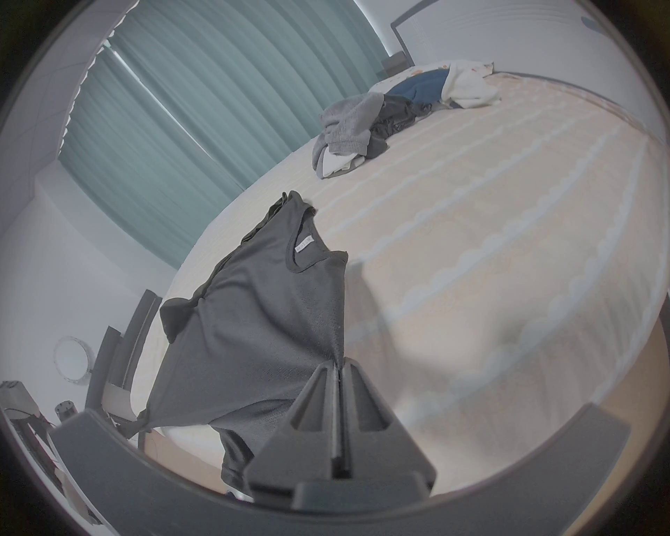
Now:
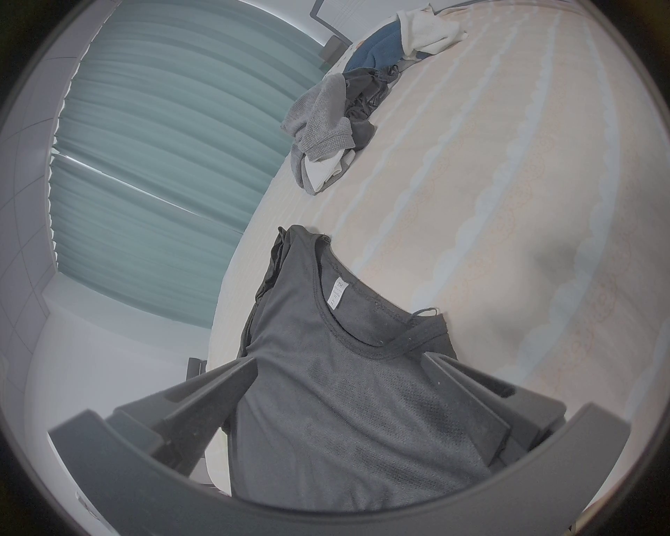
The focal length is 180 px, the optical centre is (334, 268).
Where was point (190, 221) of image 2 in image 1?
[200, 159]
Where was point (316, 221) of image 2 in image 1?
[314, 197]
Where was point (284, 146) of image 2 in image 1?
[313, 129]
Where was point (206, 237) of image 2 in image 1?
[208, 180]
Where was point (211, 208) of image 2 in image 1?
[225, 156]
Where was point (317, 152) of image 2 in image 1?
[337, 147]
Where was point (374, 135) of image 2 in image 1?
[384, 152]
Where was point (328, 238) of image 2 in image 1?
[315, 210]
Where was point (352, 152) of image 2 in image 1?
[362, 158]
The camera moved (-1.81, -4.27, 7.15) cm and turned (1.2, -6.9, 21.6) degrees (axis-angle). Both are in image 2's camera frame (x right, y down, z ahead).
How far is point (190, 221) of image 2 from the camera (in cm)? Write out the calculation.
Match in image 1: (200, 159)
Lens distortion: too large to triangulate
Depth by eye ≈ 131.6 cm
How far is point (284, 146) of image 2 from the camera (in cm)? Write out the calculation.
Match in image 1: (313, 129)
Lens distortion: too large to triangulate
Depth by eye ≈ 123.1 cm
